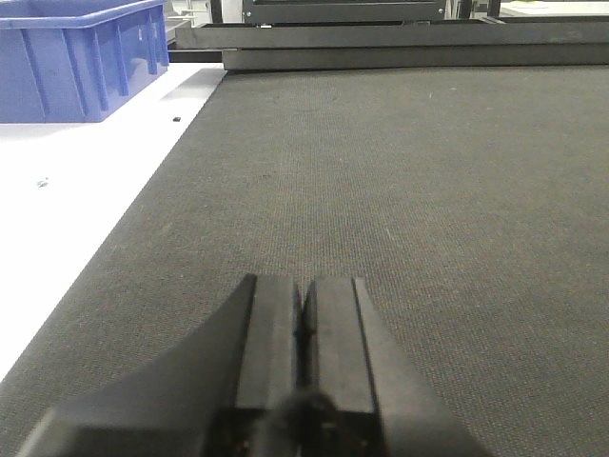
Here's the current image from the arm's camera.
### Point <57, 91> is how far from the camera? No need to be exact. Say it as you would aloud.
seven hundred forty-four millimetres

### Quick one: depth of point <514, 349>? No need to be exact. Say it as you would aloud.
two hundred seventy millimetres

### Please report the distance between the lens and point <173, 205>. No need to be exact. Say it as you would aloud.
four hundred fifty-two millimetres

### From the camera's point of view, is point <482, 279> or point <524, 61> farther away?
point <524, 61>

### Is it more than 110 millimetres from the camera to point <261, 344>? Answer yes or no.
no

